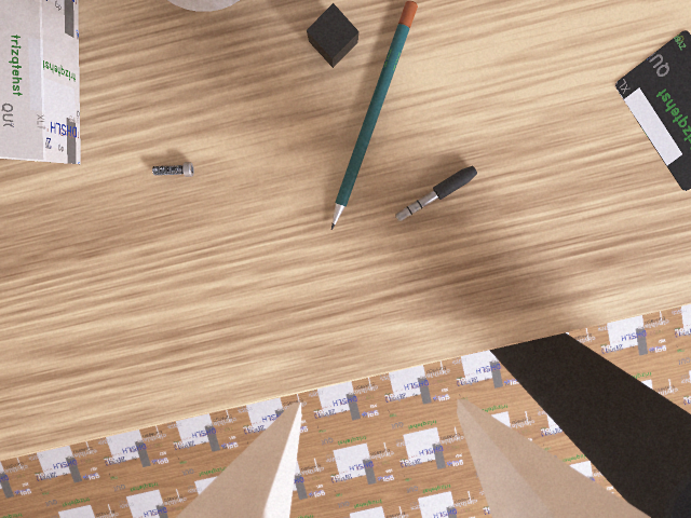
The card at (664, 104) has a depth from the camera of 11.6 inches.
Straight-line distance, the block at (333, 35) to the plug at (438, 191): 4.4 inches.
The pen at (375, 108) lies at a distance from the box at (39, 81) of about 7.4 inches.
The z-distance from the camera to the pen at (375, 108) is 11.3 inches.
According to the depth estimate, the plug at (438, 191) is 11.5 inches from the camera.
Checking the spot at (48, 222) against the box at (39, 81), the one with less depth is the box at (39, 81).
